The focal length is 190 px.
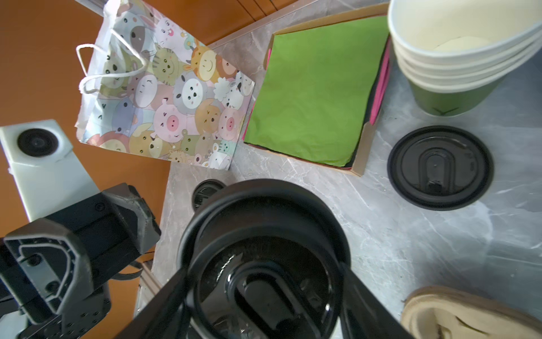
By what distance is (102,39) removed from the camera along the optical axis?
0.268 m

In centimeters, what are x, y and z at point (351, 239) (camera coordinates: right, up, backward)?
(12.6, -10.1, -27.9)

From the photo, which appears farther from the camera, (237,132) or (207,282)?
(237,132)

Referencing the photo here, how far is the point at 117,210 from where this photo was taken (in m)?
0.169

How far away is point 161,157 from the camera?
34.2 centimetres

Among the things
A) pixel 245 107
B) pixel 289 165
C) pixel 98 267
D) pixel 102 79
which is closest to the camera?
pixel 98 267

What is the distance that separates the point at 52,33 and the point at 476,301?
890 millimetres

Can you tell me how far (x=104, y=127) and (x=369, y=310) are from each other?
0.347 meters

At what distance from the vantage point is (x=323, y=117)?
28.3 cm

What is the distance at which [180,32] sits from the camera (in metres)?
0.313

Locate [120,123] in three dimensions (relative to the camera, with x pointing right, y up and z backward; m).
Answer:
(-0.217, 0.059, -0.286)

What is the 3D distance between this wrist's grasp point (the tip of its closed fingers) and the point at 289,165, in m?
0.277

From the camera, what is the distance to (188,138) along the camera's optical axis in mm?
368

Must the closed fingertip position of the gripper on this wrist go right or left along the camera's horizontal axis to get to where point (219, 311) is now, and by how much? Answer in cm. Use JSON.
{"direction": "left", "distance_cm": 2.1}

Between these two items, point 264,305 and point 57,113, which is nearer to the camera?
point 264,305

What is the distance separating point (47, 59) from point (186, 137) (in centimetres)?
45.8

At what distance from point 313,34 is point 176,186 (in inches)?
21.48

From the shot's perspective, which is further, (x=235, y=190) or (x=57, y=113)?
(x=57, y=113)

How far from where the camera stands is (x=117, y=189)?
16.6cm

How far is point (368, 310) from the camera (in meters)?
0.063

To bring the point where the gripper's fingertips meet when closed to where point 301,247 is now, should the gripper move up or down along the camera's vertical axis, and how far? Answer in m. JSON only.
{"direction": "up", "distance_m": 0.018}

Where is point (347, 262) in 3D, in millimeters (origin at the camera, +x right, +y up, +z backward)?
(40, -44, -93)

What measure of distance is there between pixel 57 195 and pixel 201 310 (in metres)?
0.172

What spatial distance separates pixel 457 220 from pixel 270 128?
0.272 metres

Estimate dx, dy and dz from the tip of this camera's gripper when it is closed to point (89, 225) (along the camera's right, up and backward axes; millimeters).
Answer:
(-154, 1, -70)

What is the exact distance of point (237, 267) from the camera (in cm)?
8.0

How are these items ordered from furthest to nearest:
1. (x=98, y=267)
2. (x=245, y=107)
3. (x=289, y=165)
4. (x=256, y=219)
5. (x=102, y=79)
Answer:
1. (x=245, y=107)
2. (x=289, y=165)
3. (x=102, y=79)
4. (x=98, y=267)
5. (x=256, y=219)
